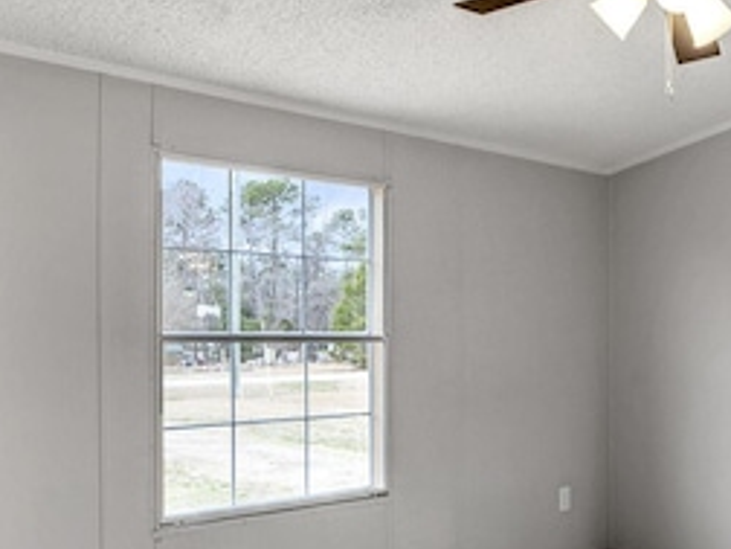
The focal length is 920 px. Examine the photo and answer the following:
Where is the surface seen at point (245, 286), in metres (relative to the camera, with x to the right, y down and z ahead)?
(-0.45, 0.05, 3.70)

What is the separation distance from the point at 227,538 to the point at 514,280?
1876 mm

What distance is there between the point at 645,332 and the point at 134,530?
276 cm

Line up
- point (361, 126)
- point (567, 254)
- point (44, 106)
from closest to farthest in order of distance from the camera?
1. point (44, 106)
2. point (361, 126)
3. point (567, 254)

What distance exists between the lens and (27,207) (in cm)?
324

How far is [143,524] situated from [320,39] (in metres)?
1.81

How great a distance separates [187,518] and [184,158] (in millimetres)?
1333

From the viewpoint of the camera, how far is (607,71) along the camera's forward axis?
144 inches

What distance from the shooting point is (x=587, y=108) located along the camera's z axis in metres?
4.07

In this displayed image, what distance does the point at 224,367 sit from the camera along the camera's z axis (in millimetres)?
3637

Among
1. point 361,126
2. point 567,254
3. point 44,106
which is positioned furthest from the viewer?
point 567,254

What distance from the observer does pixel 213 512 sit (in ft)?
11.8

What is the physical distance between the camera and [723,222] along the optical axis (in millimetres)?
4405

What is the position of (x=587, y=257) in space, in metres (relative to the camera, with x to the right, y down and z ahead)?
(1.22, -0.09, 4.93)

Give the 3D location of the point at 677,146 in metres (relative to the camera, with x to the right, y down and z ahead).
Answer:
(1.63, -0.67, 4.66)

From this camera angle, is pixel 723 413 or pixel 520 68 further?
pixel 723 413

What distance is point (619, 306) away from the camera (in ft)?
16.3

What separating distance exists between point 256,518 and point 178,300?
89 cm

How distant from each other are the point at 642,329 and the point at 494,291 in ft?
3.08

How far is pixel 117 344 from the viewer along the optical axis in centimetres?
338

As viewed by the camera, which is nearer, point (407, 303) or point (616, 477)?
point (407, 303)

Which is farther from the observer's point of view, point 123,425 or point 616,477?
point 616,477

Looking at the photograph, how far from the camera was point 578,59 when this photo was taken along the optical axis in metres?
3.55
